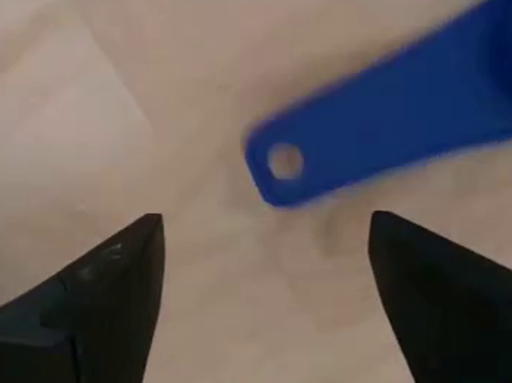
### Give the fingertip-relative position of the blue measuring cup at [509, 70], gripper frame.
(A) right 6.9 cm, down 3.3 cm and forward 3.3 cm (B) left 6.9 cm, up 3.3 cm and forward 3.3 cm (C) right 6.9 cm, up 3.3 cm and forward 3.3 cm (D) left 6.9 cm, down 3.3 cm and forward 3.3 cm
C

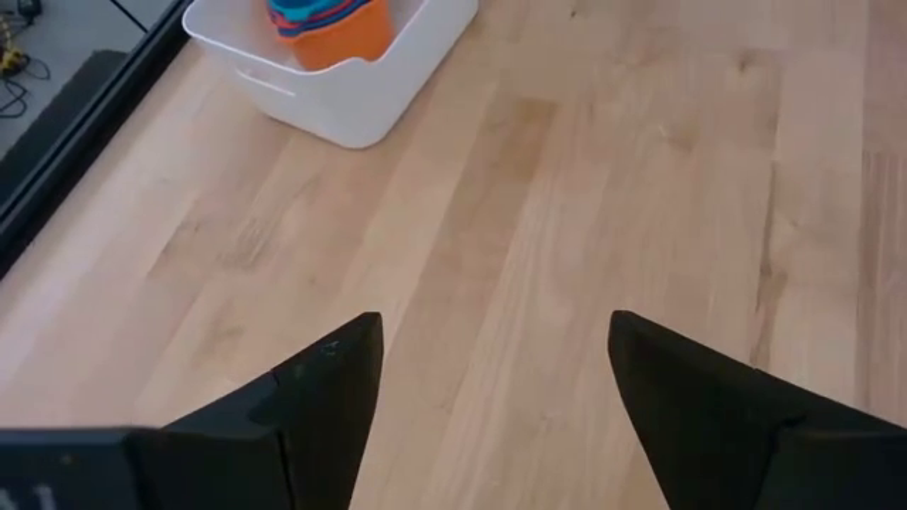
### Give the fingertip-relative position of the bin at [347, 98], gripper frame.
(A) left 8.0 cm, down 5.2 cm and forward 21.1 cm (B) left 8.0 cm, up 5.2 cm and forward 21.1 cm (C) right 8.0 cm, down 5.2 cm and forward 21.1 cm (D) right 8.0 cm, up 5.2 cm and forward 21.1 cm
B

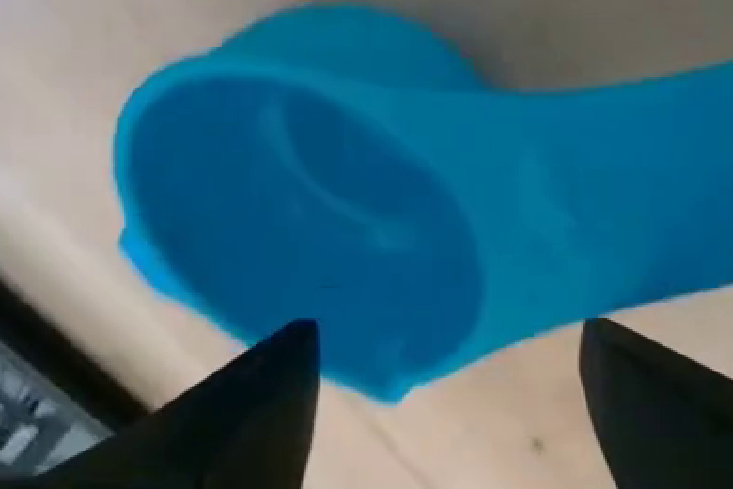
### Give the fingertip-relative position of the light blue cup at [363, 236], gripper frame.
left 2.0 cm, up 1.0 cm and forward 3.1 cm

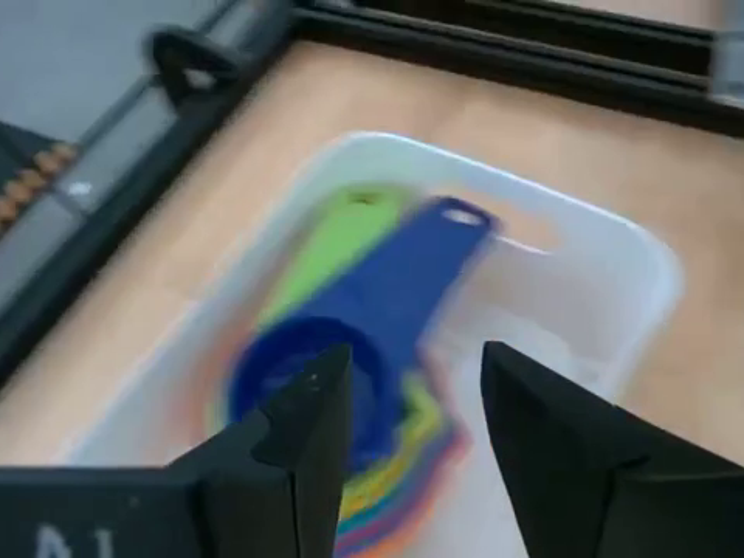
### Give the fingertip-relative position of the basket at [614, 265], gripper frame.
(A) right 7.5 cm, up 0.2 cm and forward 6.9 cm (B) left 7.5 cm, up 0.2 cm and forward 6.9 cm
A

